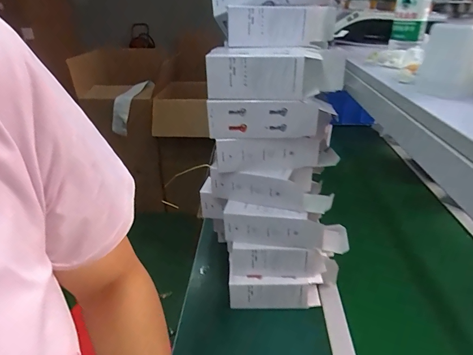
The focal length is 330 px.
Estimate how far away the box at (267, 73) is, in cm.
58.7
